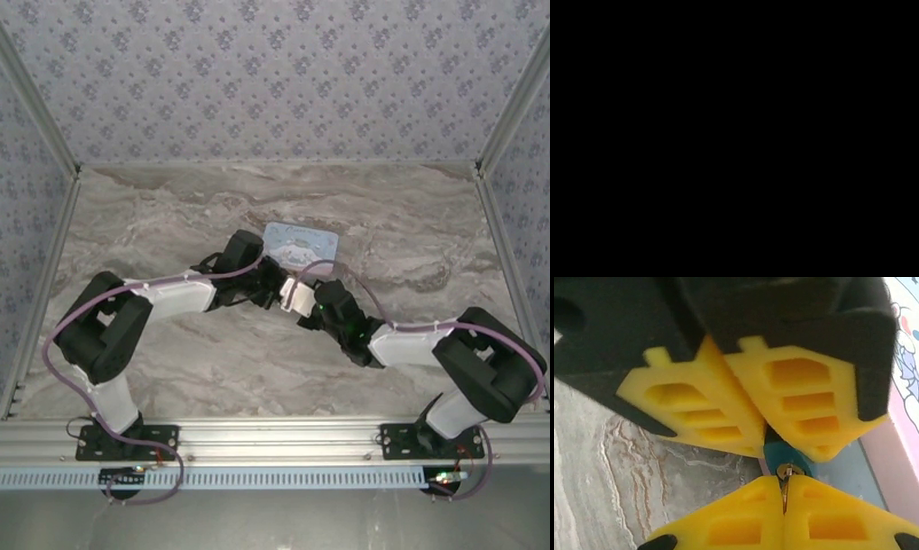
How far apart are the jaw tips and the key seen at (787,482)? roughly 0.9 centimeters
